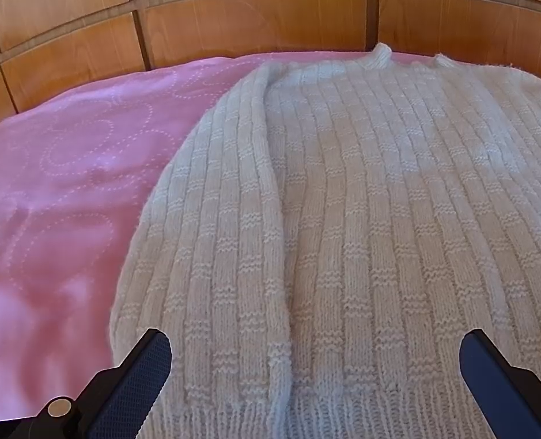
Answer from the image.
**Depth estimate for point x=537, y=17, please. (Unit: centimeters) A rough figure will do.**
Close to 40 cm.

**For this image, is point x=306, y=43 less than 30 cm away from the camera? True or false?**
False

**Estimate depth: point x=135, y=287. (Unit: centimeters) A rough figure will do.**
Depth: 22 cm.

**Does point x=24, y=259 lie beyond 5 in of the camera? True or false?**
True

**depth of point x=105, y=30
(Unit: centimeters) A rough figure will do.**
Around 54 cm.

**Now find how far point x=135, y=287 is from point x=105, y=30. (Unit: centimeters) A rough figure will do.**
They're about 55 cm apart.

